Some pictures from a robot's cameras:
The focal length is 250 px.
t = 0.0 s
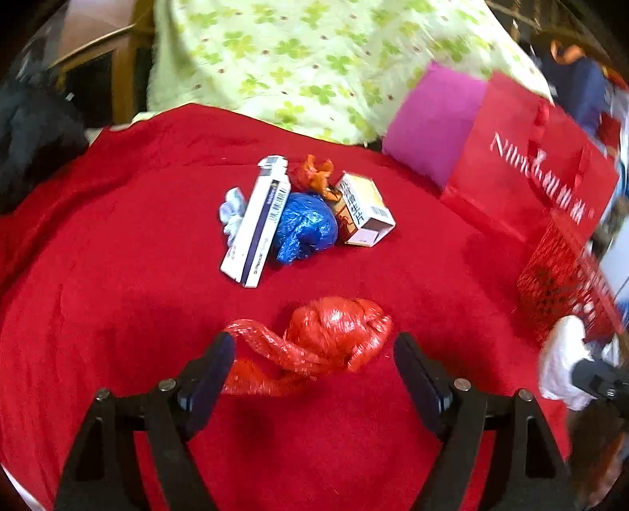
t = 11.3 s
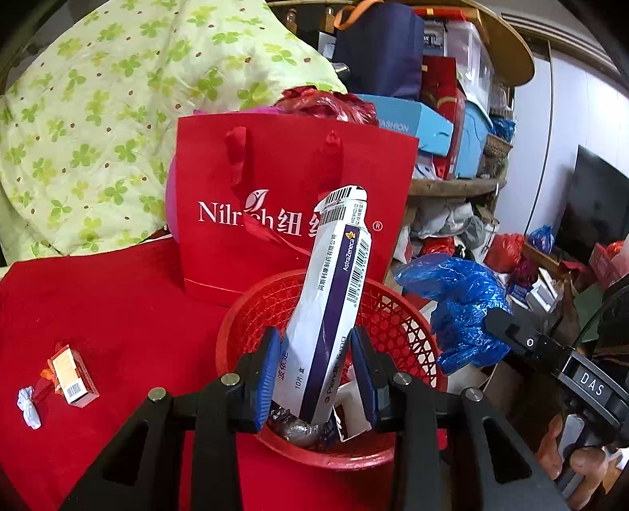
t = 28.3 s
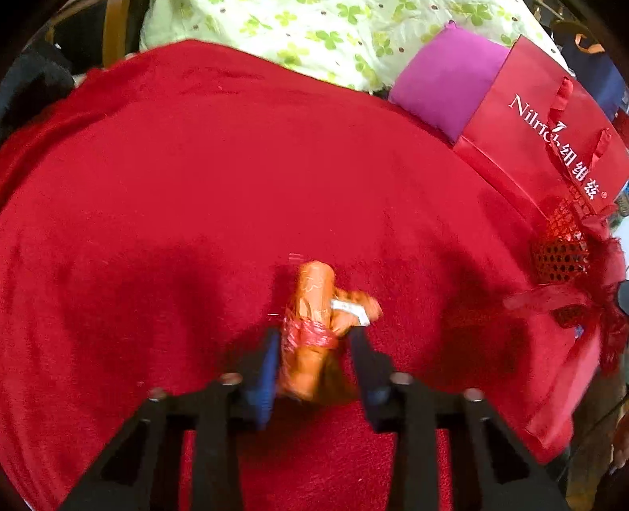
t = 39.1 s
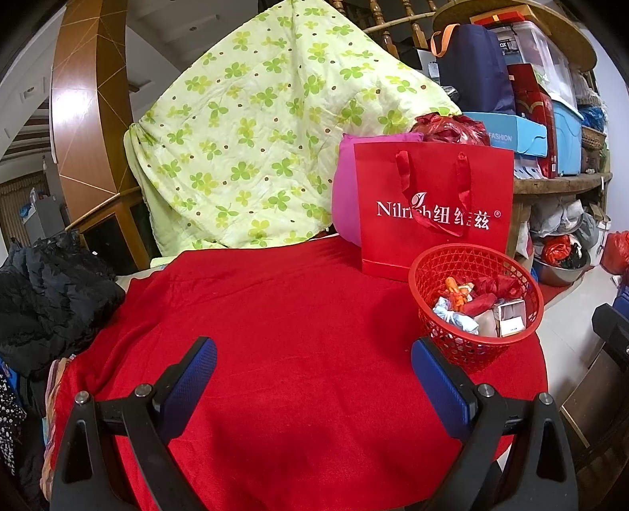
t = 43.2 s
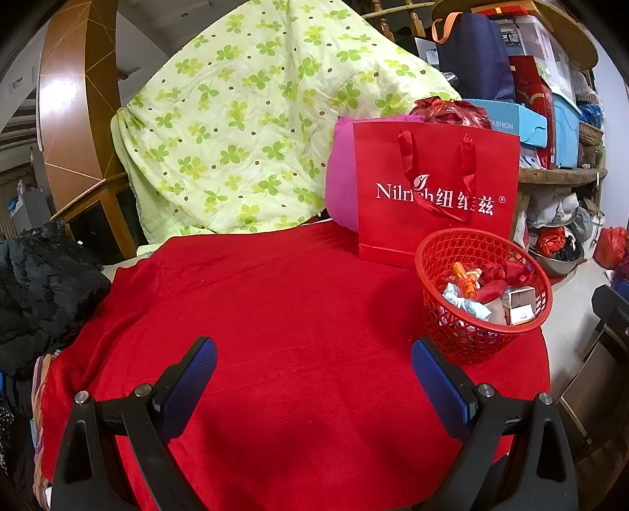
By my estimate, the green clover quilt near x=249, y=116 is 957 mm from the camera.
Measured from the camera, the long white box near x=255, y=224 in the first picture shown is 214 mm away.
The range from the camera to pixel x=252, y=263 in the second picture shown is 379 mm.
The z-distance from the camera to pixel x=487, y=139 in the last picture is 325 mm.
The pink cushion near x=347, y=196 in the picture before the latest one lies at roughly 746 mm from the camera.
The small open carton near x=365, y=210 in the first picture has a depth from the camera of 251 mm.
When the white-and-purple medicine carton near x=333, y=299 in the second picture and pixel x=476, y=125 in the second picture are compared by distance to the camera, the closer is the white-and-purple medicine carton near x=333, y=299 in the second picture.
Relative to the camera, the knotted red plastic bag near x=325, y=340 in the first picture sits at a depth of 155 mm.
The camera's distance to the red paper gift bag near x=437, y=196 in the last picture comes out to 441 mm.
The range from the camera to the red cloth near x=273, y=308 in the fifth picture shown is 514 mm.
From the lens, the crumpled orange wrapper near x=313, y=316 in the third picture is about 107 mm away.
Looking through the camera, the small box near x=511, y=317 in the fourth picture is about 262 mm away.
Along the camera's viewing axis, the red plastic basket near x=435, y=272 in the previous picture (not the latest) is 421 mm out.
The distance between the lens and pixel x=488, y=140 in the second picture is 972 mm.
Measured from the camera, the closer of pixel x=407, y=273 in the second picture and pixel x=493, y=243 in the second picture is pixel x=407, y=273 in the second picture.
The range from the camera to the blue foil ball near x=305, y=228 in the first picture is 226 mm.
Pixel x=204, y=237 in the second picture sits 371 mm from the camera.
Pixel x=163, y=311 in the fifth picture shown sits 569 mm from the camera.
